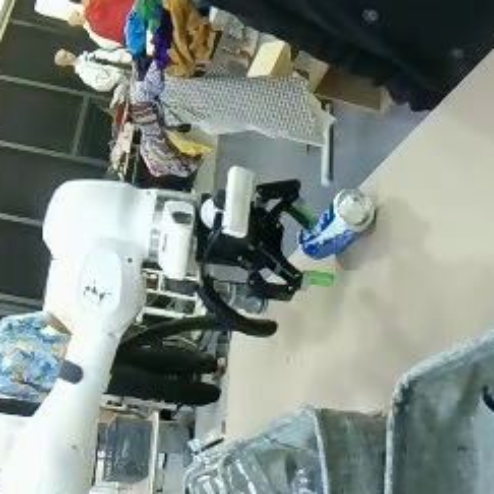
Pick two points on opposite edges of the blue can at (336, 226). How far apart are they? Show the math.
Physical span ≈ 10.3 cm
Edge pixels: (308, 255), (367, 196)
Span in the image = √((367 - 308)² + (255 - 196)²) = 83 px
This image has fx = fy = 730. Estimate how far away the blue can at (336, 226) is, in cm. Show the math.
Depth = focal length · physical span / span in the image = 730 · 10.3 / 83 = 90.6 cm
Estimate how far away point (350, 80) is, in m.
2.888
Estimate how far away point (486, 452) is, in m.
0.537
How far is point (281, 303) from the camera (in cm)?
112.4
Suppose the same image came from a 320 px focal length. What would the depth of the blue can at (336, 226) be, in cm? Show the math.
Depth = focal length · physical span / span in the image = 320 · 10.3 / 83 = 39.7 cm
